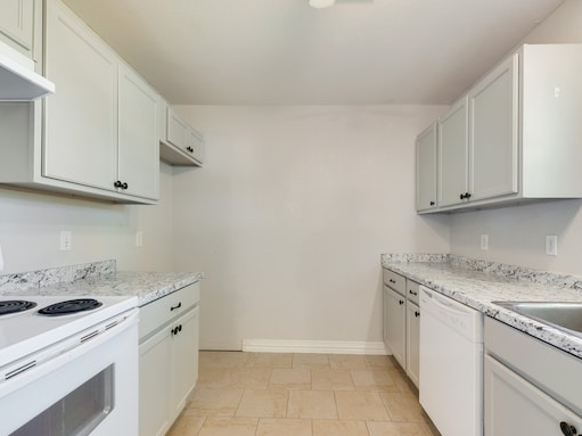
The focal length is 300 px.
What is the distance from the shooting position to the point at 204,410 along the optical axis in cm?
208

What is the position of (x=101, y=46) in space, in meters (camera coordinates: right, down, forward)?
(-0.99, -0.90, 1.62)

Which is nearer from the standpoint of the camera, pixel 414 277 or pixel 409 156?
pixel 414 277

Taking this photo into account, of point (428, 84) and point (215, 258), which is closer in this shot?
point (428, 84)

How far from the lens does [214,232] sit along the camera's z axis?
3.16 meters

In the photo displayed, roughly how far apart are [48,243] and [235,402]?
161 centimetres

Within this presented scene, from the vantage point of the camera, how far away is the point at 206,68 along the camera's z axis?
8.02 feet

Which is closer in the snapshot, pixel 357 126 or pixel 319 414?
pixel 319 414

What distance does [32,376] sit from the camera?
2.54 ft

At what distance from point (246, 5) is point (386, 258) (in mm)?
2421

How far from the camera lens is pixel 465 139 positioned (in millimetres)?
2017

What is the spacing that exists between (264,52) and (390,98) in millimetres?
1358

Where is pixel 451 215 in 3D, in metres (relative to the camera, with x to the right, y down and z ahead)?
(1.67, -0.02, 2.99)

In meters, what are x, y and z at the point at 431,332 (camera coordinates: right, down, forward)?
(0.85, 0.70, 1.74)

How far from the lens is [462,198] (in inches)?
80.7

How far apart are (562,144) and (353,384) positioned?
2.17m

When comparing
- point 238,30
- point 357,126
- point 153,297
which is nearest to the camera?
point 153,297

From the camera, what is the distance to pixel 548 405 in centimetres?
93

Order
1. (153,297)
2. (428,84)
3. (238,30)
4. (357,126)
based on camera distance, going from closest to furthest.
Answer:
(153,297) < (238,30) < (428,84) < (357,126)

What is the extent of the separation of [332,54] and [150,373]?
2.35 meters

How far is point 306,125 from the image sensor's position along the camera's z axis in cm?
312

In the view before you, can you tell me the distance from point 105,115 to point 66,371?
1.31 m

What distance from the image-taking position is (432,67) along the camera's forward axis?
2.34 metres
